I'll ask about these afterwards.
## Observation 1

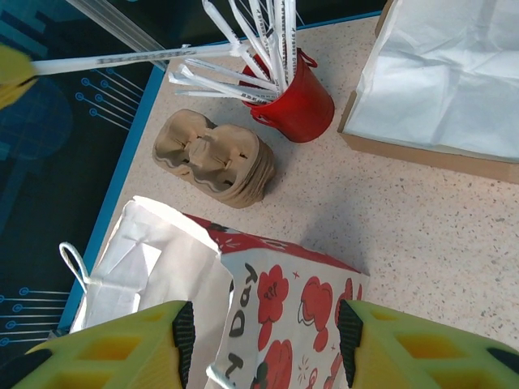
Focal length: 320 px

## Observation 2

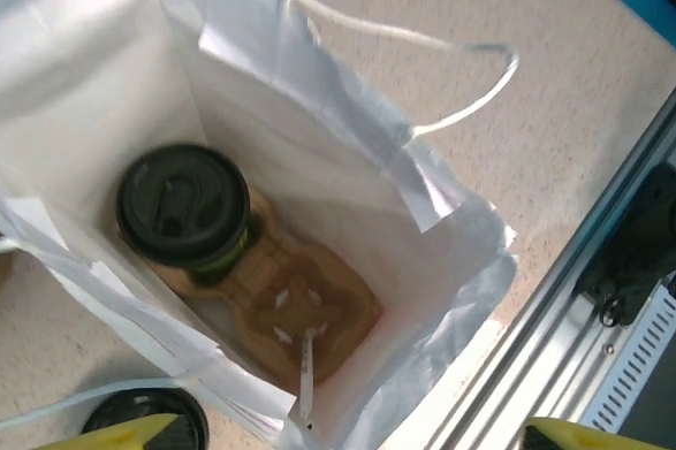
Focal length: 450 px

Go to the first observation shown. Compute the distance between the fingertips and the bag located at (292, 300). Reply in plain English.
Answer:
The bag located at (292, 300) is located 15.1 cm from the end effector's fingertips.
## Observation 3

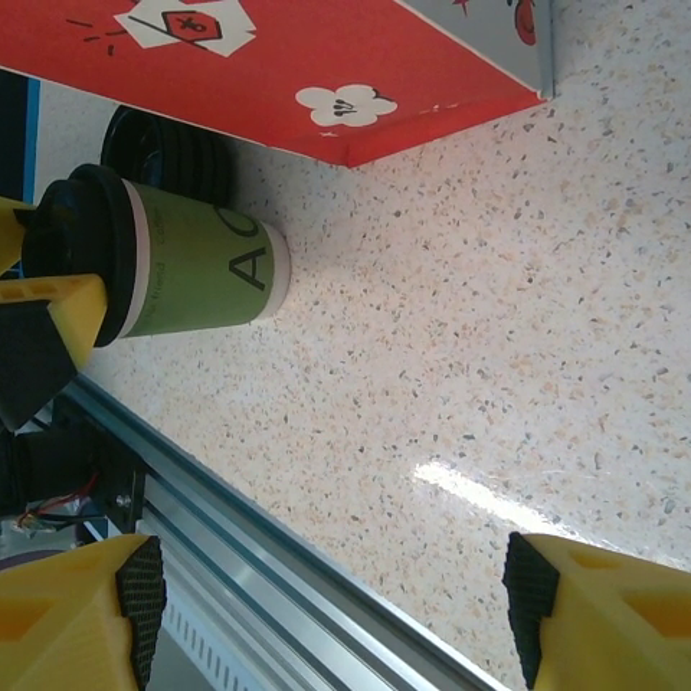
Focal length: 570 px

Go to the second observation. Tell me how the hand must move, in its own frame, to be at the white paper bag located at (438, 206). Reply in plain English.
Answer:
The end effector reaches the white paper bag located at (438, 206) with its fingertips after moving 3.7 cm to the right, 1.1 cm up and 12.0 cm forward.
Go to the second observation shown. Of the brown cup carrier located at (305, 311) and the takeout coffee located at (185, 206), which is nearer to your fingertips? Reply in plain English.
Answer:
The hand is nearer to either the brown cup carrier located at (305, 311) or the takeout coffee located at (185, 206), and that one is the takeout coffee.
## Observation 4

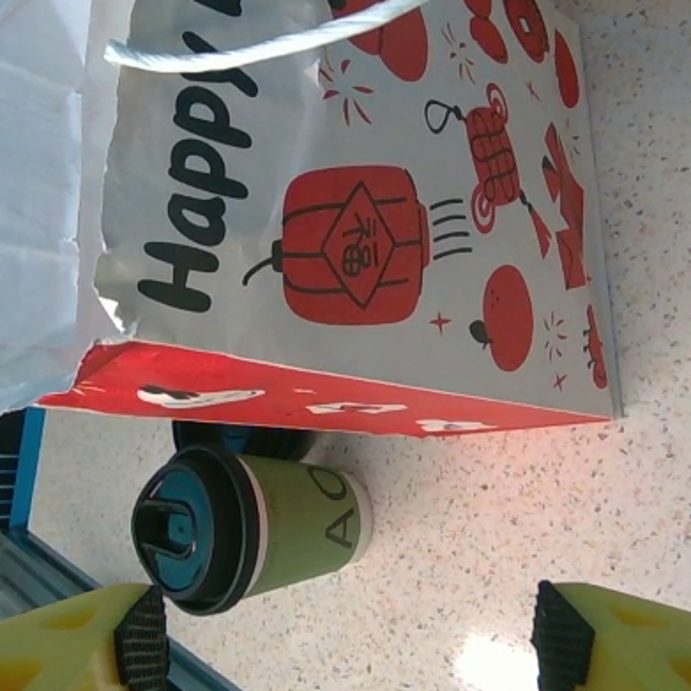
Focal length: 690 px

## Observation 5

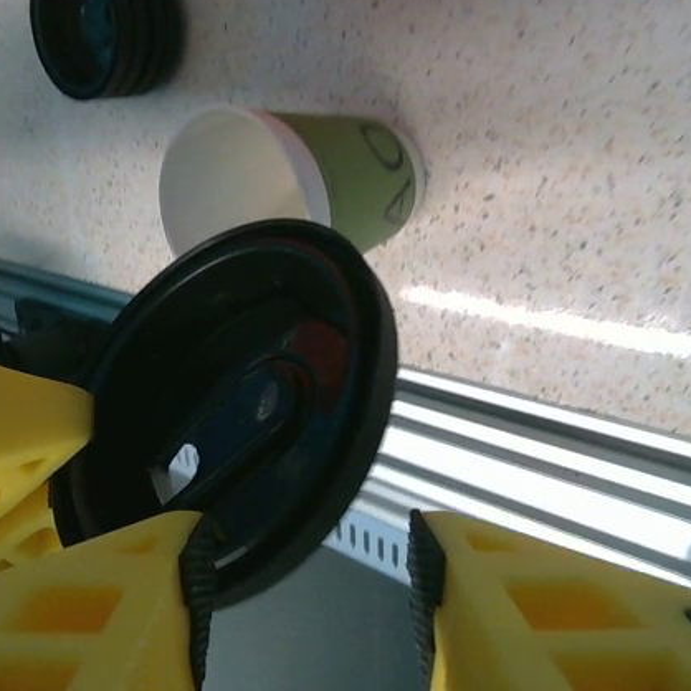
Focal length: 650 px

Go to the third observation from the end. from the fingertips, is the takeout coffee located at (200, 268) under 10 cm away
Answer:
Nope
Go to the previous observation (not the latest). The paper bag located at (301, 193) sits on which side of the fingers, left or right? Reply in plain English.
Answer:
The lateral correction needed for the paper bag located at (301, 193) is to the left.
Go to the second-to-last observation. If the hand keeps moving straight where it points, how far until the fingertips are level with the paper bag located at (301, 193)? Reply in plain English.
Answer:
Ignoring sideways offset, the paper bag located at (301, 193) is ahead of the fingertips along the tool axis by 10.7 cm.
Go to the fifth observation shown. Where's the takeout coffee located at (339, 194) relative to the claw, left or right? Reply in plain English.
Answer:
Relative to my fingers, the takeout coffee located at (339, 194) is on my right.
